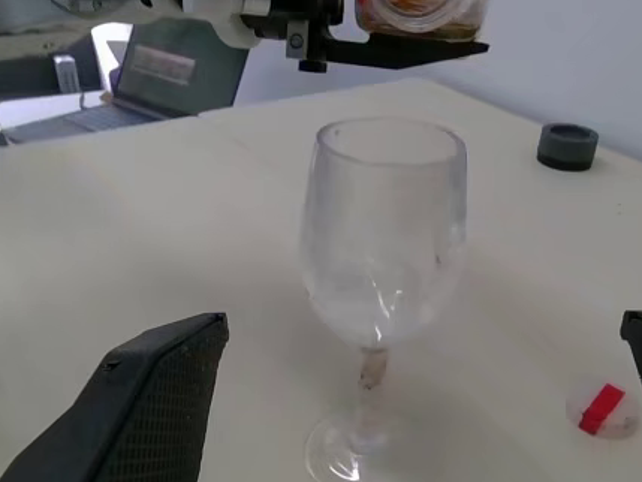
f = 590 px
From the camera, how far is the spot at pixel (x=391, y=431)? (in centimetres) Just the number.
30.8
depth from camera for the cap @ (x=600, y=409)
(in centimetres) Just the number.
31.0
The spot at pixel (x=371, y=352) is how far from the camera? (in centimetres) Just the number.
26.9
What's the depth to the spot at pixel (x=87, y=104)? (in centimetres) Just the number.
129.4
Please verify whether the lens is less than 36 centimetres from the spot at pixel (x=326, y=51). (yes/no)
Yes
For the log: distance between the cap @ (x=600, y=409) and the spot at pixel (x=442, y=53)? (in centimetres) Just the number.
20.9
